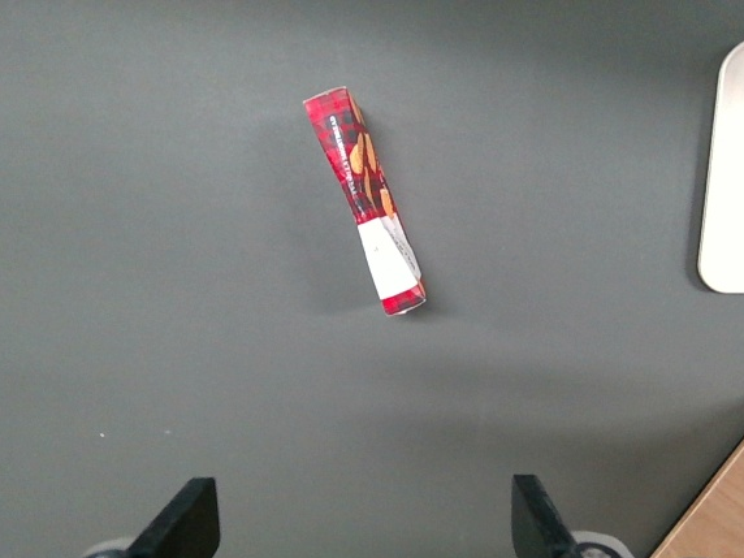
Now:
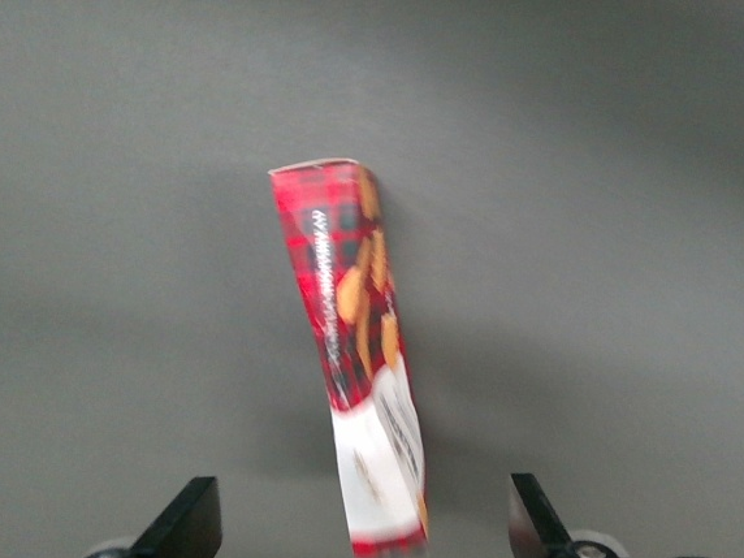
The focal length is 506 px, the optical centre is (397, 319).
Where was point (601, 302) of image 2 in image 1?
[515, 160]
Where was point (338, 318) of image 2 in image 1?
[352, 171]
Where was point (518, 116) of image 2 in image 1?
[439, 54]
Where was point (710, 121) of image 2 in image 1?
[559, 33]
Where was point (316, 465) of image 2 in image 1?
[356, 300]
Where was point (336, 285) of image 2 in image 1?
[347, 153]
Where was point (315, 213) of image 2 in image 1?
[330, 118]
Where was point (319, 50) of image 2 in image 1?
[313, 37]
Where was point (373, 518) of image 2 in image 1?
[391, 284]
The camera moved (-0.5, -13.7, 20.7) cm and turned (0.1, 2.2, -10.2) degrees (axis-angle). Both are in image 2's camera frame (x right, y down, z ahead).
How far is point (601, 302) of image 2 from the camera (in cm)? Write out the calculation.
Same point in image 1: (515, 160)
Lens distortion: small
Without the rotation = (515, 160) rotated by (-0.1, -2.2, 10.2) degrees = (521, 184)
Parallax in y = 184 - 302 = -118 px
Pixels from centre = 184 - 319 = -135 px
Depth = (focal length · move down - pixels from centre · move ahead) / parallax = (506 · (-13.7) - (-135) · 20.7) / (-118) = (-6932.2 - (-2794.5)) / (-118) = -4137.7 / (-118) = 35.1 cm
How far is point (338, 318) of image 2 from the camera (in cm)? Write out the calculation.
Same point in image 1: (352, 171)
Lens distortion: small
Without the rotation = (352, 171) rotated by (-0.1, -2.2, 10.2) degrees = (359, 164)
Parallax in y = 164 - 318 = -154 px
Pixels from centre = 164 - 319 = -155 px
Depth = (focal length · move down - pixels from centre · move ahead) / parallax = (506 · (-13.7) - (-155) · 20.7) / (-154) = (-6932.2 - (-3208.5)) / (-154) = -3723.7 / (-154) = 24.2 cm
